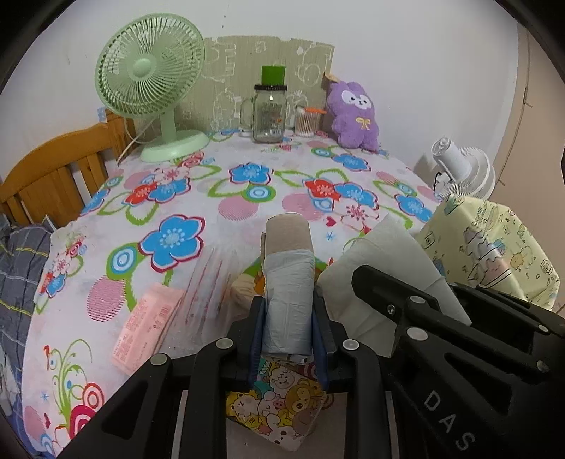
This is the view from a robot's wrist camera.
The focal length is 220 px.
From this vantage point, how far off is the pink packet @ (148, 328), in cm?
14.4 cm

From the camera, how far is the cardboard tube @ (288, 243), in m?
0.130 m

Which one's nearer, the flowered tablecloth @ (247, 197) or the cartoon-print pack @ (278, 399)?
the cartoon-print pack

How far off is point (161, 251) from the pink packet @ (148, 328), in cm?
9.7 cm

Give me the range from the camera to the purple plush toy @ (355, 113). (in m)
0.445 m

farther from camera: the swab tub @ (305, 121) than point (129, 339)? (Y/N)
Y

